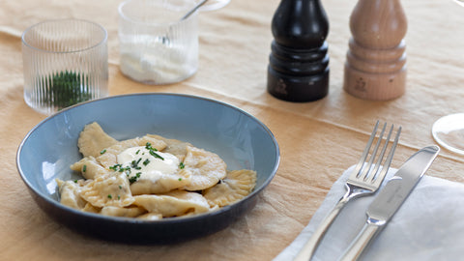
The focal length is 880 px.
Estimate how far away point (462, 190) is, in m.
0.690
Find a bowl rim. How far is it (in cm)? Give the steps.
Position in the image: (143, 220)
Edge pixels: (17, 168), (278, 160)
Size in pixels = sqrt((278 - 17)^2 + (168 - 160)^2) = 261 px
Actual size ≈ 18.7 cm
Depth = focal length * actual size / size in pixels = 880 * 18.7 / 261 = 63.0 cm
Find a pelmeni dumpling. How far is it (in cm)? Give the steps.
Position in the image: (173, 203)
Edge pixels: (133, 202), (209, 205)
Size in pixels = sqrt((209 - 133)^2 + (205 - 202)^2) = 76 px
Actual size ≈ 5.7 cm
Depth = focal length * actual size / size in pixels = 880 * 5.7 / 76 = 66.0 cm
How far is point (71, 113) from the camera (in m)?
0.795
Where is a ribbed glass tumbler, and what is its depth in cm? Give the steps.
Position in the image: (64, 64)
Edge pixels: (35, 109), (92, 22)
Size in pixels = sqrt((92 - 35)^2 + (109 - 22)^2) = 104 px
Actual size ≈ 10.4 cm
Depth = focal length * actual size / size in pixels = 880 * 10.4 / 104 = 88.0 cm
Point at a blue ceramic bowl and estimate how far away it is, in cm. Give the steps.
Position in the image: (134, 123)
Edge pixels: (18, 165), (277, 148)
Size in pixels = sqrt((277 - 18)^2 + (165 - 148)^2) = 260 px
Actual size ≈ 23.0 cm
Depth = focal length * actual size / size in pixels = 880 * 23.0 / 260 = 77.8 cm
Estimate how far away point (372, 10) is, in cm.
88.1
